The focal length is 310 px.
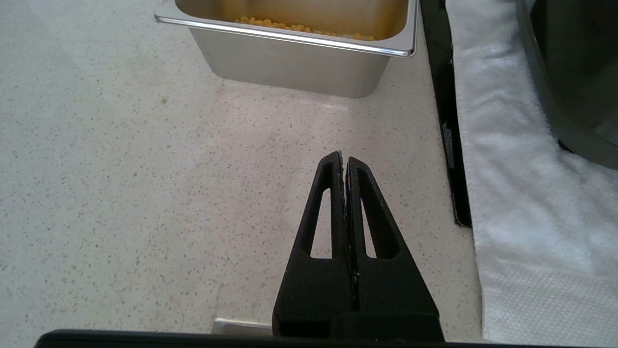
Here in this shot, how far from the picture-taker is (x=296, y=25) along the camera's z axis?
13.94 inches

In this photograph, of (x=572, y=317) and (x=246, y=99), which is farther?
(x=246, y=99)

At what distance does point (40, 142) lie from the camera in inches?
12.11

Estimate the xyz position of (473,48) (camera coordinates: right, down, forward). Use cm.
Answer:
(18.2, -14.5, 34.7)

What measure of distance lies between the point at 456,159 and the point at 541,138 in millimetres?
85

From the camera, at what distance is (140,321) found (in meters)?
0.238

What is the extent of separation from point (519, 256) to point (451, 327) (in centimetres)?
8.2

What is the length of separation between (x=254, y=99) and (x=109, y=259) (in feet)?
0.645

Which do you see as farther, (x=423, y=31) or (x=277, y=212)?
(x=423, y=31)

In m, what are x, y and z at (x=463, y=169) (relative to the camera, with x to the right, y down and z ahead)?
(0.141, -0.009, 0.288)

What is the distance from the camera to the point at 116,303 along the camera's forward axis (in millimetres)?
244

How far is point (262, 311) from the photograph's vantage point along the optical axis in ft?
0.789

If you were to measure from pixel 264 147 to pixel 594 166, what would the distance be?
30.4 cm

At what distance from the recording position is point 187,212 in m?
0.277

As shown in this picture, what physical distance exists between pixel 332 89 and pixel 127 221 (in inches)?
8.94

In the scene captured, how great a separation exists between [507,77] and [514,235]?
0.170m

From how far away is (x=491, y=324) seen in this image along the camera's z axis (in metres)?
0.235

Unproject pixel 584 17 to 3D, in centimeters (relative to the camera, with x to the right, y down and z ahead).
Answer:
(23.2, -13.6, 26.4)

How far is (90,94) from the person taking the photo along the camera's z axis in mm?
333

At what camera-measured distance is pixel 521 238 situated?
0.849 ft

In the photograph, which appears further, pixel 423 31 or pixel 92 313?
pixel 423 31
